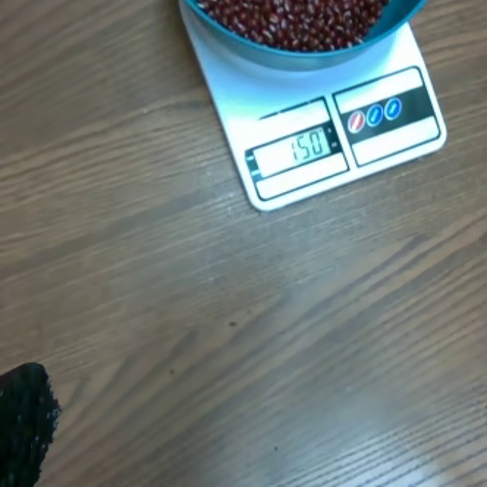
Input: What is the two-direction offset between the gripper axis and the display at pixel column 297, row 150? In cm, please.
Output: Right 0.8cm, then down 2.9cm.
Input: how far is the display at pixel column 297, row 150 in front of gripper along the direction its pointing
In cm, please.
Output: 25.4cm.
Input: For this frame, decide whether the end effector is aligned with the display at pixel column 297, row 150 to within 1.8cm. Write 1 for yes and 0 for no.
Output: 0
